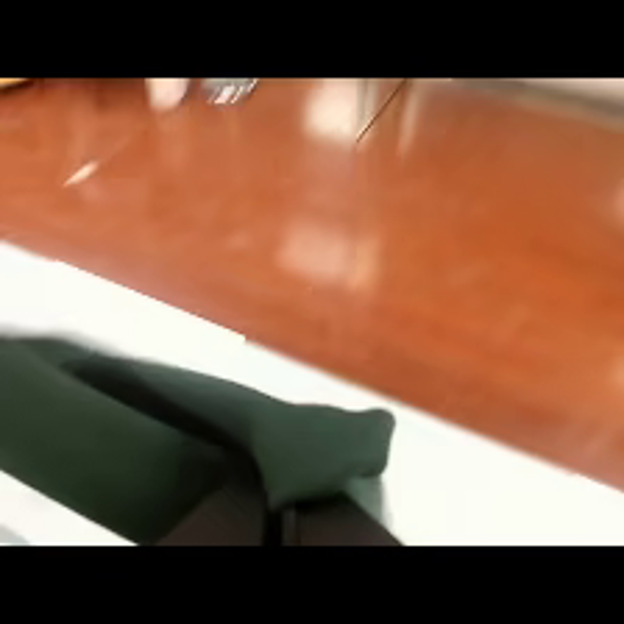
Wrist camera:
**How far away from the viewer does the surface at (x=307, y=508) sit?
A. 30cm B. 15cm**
B.

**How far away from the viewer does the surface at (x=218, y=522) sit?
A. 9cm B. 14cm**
B.

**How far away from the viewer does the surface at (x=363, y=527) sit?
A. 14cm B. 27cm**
A.

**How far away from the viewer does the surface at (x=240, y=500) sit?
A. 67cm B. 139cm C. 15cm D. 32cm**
C.

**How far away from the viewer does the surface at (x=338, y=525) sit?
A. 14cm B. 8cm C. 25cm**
A.

